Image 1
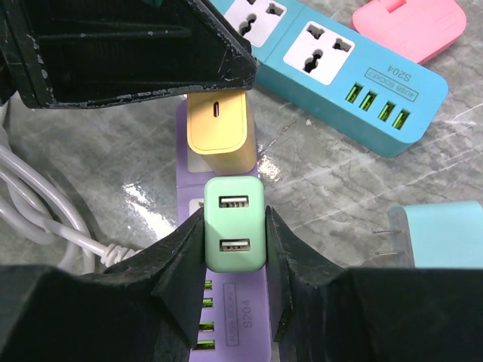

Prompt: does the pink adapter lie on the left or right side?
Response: Right.

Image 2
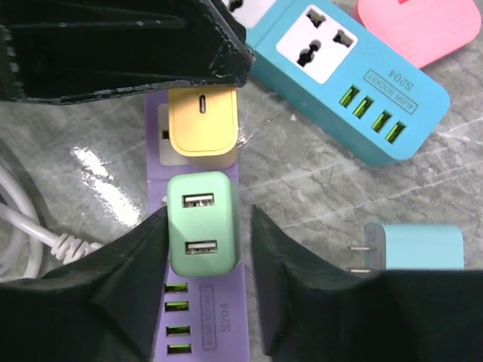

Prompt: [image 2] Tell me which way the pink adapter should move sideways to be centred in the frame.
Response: Left.

